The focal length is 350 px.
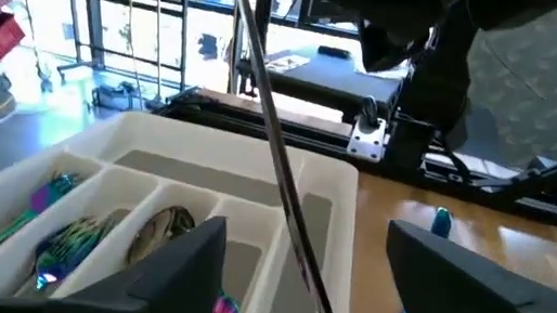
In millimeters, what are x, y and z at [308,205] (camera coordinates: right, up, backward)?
(34, -56, -402)

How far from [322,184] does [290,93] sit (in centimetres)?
56.4

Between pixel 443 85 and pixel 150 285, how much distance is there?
1.488 feet

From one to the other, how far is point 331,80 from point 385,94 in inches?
5.92

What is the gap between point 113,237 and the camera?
26.1 centimetres

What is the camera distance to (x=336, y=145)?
530 millimetres

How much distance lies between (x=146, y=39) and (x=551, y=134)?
130.94 inches

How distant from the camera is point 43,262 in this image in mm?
258

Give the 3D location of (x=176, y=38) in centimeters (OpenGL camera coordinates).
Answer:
(-94.7, 108.9, -328.0)

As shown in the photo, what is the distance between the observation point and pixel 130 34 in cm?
327.3

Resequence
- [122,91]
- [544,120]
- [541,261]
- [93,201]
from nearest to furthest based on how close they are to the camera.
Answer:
[93,201] → [541,261] → [544,120] → [122,91]

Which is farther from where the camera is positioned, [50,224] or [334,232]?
[334,232]

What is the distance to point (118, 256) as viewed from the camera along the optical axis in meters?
0.266

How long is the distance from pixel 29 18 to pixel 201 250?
4.189 meters

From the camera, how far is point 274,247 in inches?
10.87

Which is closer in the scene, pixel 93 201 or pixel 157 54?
pixel 93 201

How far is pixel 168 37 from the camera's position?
327.2 cm

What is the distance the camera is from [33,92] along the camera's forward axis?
299.6 centimetres

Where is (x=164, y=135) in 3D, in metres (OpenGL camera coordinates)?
(-0.147, 0.026, -0.451)

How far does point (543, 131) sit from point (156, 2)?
3.095 m

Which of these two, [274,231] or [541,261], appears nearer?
[274,231]

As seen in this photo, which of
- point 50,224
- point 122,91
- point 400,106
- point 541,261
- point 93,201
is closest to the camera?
point 50,224

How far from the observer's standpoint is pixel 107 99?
3.073 metres
